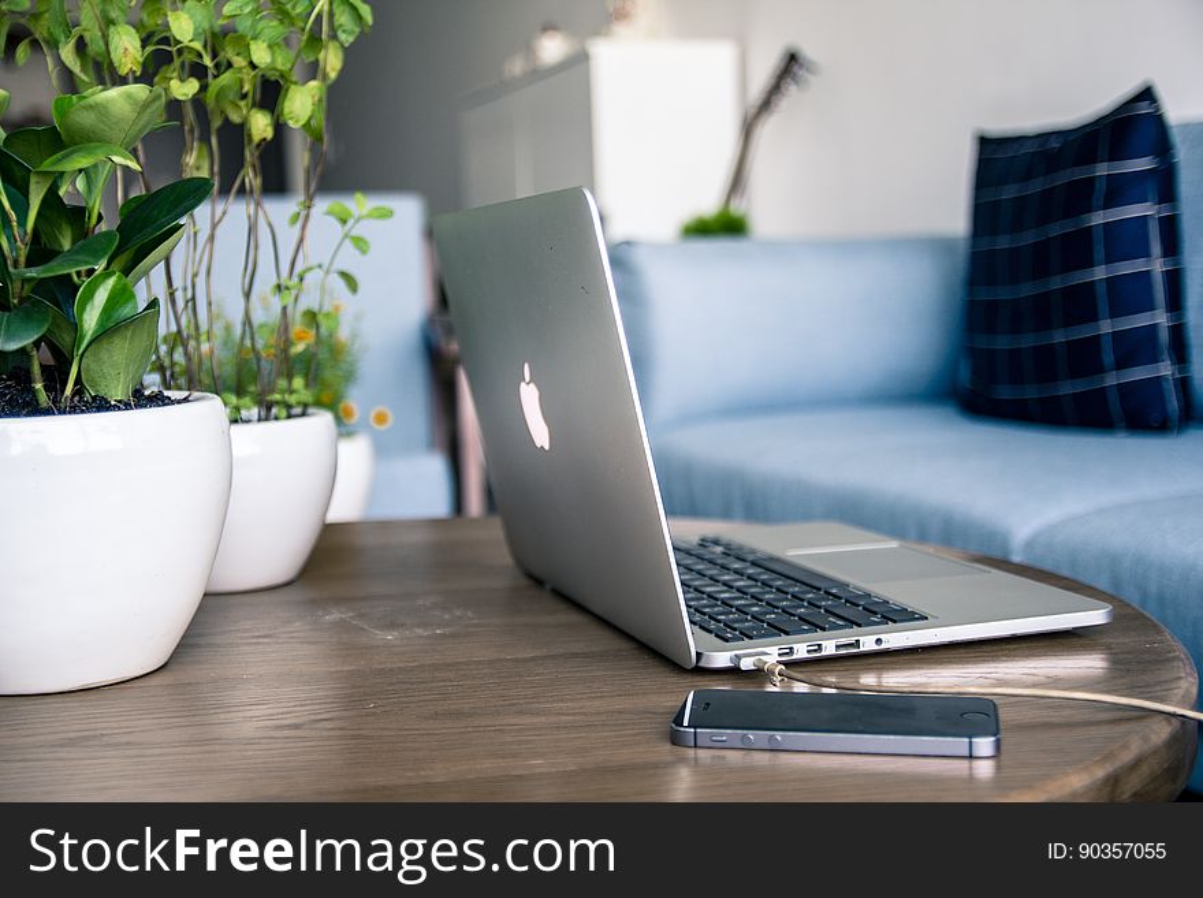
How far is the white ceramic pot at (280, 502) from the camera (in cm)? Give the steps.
Opposite edges: (289, 417), (264, 589)
Actual size across the line of sight ≈ 12.5 cm
Size in pixels = √((289 - 264)² + (589 - 417)²) = 174 px
Focal length ≈ 1340 px
Depth = focal length · actual size / size in pixels = 1340 · 12.5 / 174 = 96.3 cm
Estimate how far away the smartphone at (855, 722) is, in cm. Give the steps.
Opposite edges: (673, 718), (1000, 728)
Actual size across the line of sight ≈ 14.6 cm
Size in pixels = √((1000 - 673)² + (728 - 718)²) = 327 px
Depth = focal length · actual size / size in pixels = 1340 · 14.6 / 327 = 59.8 cm
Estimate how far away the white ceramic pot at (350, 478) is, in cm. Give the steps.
Opposite edges: (359, 432), (345, 522)
Actual size across the line of sight ≈ 12.5 cm
Size in pixels = √((359 - 345)² + (522 - 432)²) = 91 px
Depth = focal length · actual size / size in pixels = 1340 · 12.5 / 91 = 184.1 cm
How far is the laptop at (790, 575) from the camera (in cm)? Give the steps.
Opposite edges: (445, 214), (987, 640)
Actual size across the line of sight ≈ 40.6 cm
Size in pixels = √((987 - 445)² + (640 - 214)²) = 689 px
Depth = focal length · actual size / size in pixels = 1340 · 40.6 / 689 = 79.0 cm
